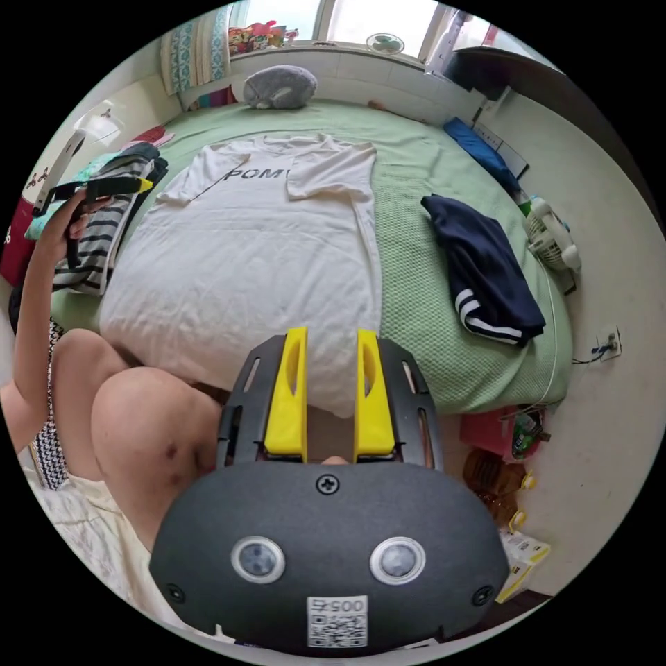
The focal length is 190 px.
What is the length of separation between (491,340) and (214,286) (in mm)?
421

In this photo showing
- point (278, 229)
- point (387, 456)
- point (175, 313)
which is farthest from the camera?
point (278, 229)

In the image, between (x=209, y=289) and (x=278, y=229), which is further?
(x=278, y=229)

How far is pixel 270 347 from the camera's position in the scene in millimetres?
98

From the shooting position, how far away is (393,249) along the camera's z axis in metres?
0.269

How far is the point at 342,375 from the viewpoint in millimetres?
232

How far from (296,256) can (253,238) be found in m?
0.078

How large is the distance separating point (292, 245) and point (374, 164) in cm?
31.9

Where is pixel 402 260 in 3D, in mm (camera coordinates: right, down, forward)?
(99, -116, 267)

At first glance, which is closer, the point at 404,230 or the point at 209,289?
the point at 209,289

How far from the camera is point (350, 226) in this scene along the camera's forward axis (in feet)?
0.872

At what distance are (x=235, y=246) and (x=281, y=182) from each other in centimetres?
17.0

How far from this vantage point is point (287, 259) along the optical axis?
0.243m

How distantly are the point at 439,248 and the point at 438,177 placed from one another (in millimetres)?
304

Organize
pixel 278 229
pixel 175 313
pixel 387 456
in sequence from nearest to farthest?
pixel 387 456
pixel 175 313
pixel 278 229

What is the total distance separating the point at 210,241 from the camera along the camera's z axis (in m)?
0.247

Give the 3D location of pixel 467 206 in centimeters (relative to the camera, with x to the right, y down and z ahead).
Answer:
(25.3, -25.3, 27.0)

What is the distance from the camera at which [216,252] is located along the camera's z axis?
241mm

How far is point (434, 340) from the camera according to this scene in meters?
0.248

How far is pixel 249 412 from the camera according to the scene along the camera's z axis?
69 millimetres

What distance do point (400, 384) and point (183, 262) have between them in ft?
1.100

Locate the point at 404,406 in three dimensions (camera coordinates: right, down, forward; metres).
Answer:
(0.028, 0.027, 0.073)
